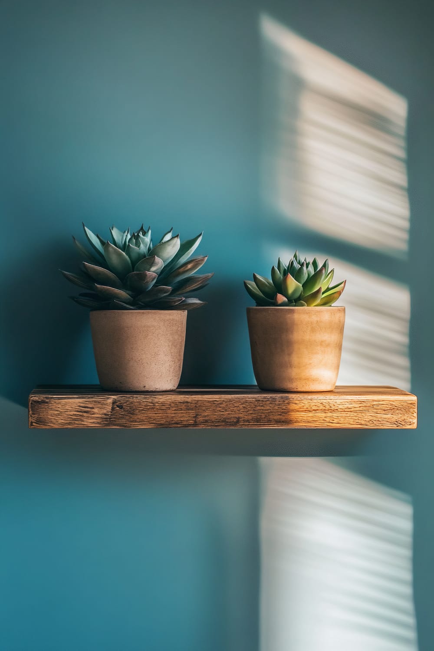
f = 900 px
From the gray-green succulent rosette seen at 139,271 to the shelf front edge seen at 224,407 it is 6.6 inches.
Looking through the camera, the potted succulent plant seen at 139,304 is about 37.7 inches away.
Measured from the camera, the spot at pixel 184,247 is 38.7 inches away.
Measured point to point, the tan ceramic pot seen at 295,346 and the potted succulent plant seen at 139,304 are 6.8 inches apart.
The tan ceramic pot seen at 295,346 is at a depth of 37.7 inches.
